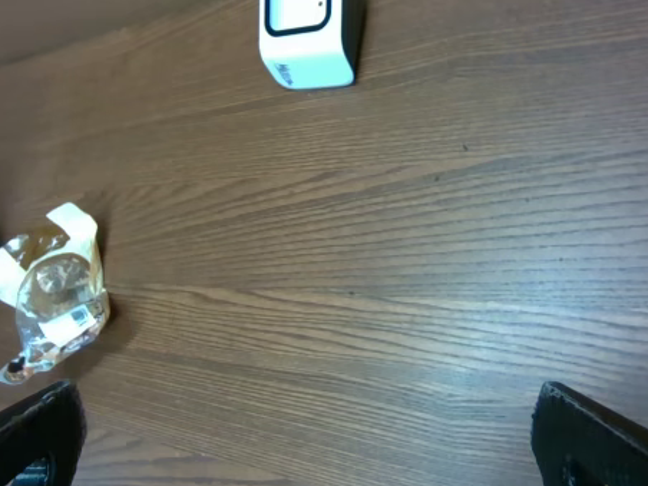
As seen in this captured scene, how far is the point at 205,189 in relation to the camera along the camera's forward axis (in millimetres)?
519

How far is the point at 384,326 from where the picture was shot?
0.40 meters

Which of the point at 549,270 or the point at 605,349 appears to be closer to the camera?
the point at 605,349

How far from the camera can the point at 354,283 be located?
42.0cm

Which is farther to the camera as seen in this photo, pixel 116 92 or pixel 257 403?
pixel 116 92

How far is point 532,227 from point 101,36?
2.150 feet

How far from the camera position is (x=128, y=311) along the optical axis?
0.53 m

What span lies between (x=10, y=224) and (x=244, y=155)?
42.0cm

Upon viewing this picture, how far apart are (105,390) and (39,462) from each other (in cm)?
50.1

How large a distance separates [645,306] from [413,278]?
16.2 cm

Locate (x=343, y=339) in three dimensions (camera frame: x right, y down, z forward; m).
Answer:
(0.017, 0.085, 0.414)

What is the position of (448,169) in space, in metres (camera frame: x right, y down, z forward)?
(0.107, -0.063, 0.406)

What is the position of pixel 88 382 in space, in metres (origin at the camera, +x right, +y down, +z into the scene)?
(-0.277, 0.163, 0.535)

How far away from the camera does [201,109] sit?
1.804 feet

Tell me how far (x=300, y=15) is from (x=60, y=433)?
16.57 inches

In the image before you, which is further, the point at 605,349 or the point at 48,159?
the point at 48,159

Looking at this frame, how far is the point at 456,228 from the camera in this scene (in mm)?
392

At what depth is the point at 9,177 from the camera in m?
0.70

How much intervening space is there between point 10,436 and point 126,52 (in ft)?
2.23

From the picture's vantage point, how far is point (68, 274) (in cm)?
51.4

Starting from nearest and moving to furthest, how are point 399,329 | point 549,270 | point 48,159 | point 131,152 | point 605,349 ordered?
point 605,349, point 549,270, point 399,329, point 131,152, point 48,159

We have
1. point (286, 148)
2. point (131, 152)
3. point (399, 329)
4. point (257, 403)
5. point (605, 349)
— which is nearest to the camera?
point (605, 349)

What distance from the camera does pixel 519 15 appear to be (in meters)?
0.41
